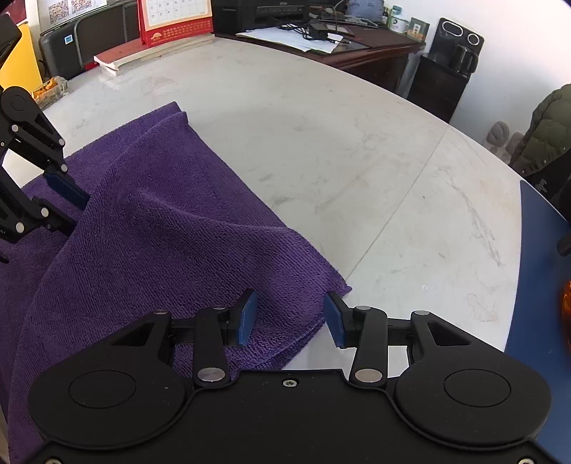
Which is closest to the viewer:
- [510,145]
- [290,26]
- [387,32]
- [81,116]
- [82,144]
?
[82,144]

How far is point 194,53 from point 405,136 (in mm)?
465

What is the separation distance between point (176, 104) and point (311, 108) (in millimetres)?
176

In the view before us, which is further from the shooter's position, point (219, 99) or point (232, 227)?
point (219, 99)

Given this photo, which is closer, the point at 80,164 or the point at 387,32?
the point at 80,164

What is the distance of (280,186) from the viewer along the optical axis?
9.17 inches

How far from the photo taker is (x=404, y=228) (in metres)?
0.218

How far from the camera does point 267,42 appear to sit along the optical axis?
58.9 centimetres

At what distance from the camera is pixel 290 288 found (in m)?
0.152

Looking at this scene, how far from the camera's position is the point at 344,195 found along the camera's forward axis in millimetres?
234

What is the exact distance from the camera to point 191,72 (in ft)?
1.272

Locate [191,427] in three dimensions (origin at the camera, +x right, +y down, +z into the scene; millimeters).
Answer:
(-18, 37, 38)

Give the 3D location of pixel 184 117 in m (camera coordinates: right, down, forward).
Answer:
(-0.118, -0.129, 0.265)

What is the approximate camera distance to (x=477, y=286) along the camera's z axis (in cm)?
18.9

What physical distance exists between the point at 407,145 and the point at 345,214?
0.522 feet

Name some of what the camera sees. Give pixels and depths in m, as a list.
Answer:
- red calendar (175, 21): 0.413 m
- towel (160, 232): 0.172 m

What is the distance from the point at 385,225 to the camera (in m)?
0.218

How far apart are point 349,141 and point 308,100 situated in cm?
10.4
